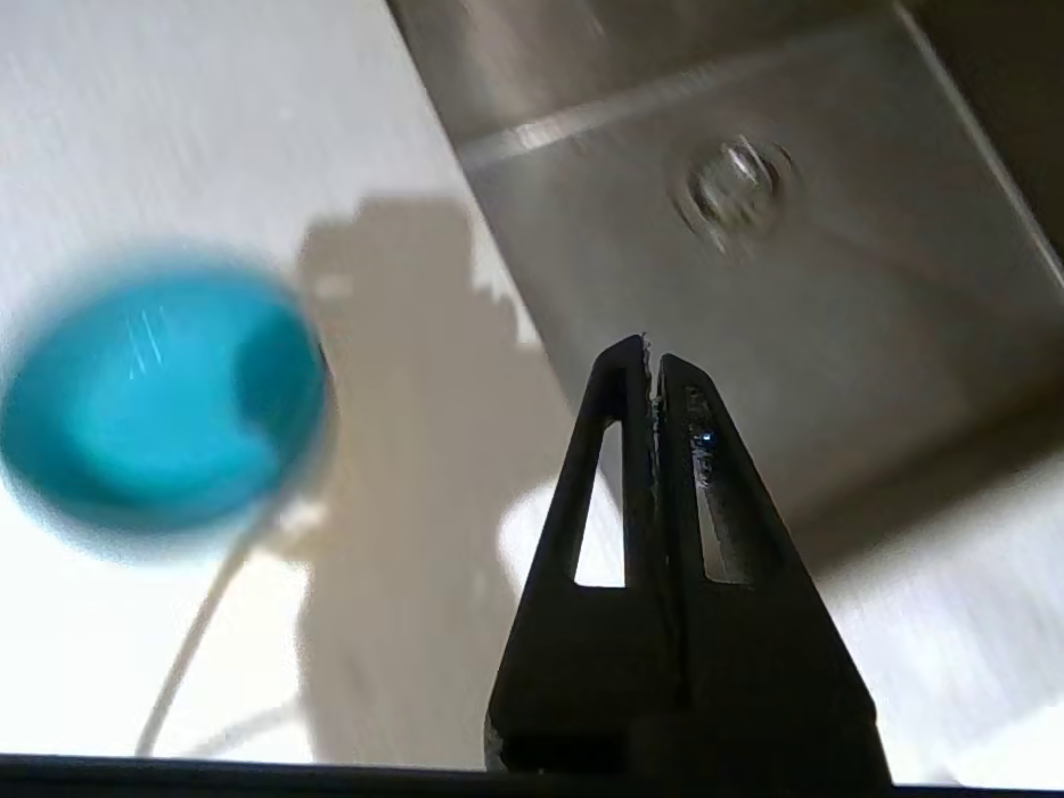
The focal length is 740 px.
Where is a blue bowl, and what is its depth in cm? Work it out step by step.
Location: (164, 397)
Endpoints: (99, 294), (222, 515)
Span in pixels = sqrt((222 - 99)^2 + (515 - 294)^2) = 253 px
Real span: about 9.7 cm
Distance from the camera = focal length * real span / span in pixels = 740 * 9.7 / 253 = 28.4 cm
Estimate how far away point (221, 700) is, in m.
0.315
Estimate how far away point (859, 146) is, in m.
0.663
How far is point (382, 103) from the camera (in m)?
0.395
